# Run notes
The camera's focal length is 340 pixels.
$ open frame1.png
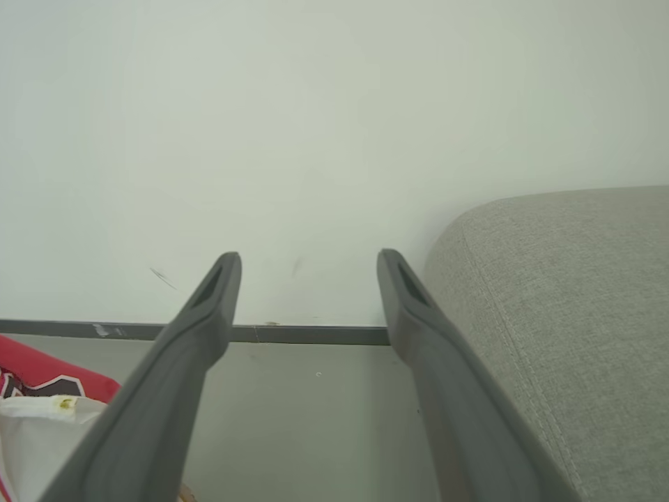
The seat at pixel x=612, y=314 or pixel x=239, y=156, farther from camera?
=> pixel x=239, y=156
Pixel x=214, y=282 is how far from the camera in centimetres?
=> 9.4
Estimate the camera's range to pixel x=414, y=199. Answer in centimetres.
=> 48.3
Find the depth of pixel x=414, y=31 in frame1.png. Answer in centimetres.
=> 36.5
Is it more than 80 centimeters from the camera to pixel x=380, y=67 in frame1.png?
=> no
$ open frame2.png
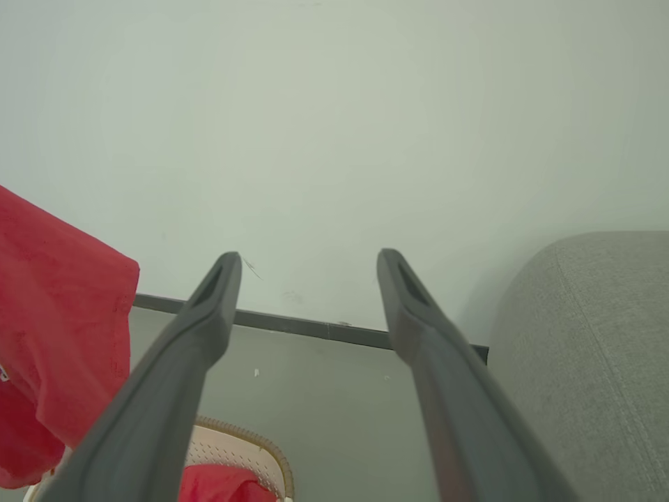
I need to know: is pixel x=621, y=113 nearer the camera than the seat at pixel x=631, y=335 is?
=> no
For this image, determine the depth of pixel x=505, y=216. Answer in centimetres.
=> 51.7
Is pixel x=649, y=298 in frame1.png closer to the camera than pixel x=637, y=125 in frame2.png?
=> yes
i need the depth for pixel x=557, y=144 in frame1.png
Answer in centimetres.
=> 42.8
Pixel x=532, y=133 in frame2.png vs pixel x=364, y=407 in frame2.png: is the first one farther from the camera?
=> no
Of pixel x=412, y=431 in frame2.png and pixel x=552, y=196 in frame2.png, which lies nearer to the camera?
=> pixel x=552, y=196 in frame2.png
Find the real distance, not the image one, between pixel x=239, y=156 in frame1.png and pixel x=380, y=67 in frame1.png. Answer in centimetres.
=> 20.7
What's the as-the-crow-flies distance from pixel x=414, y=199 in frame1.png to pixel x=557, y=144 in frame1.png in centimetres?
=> 16.8
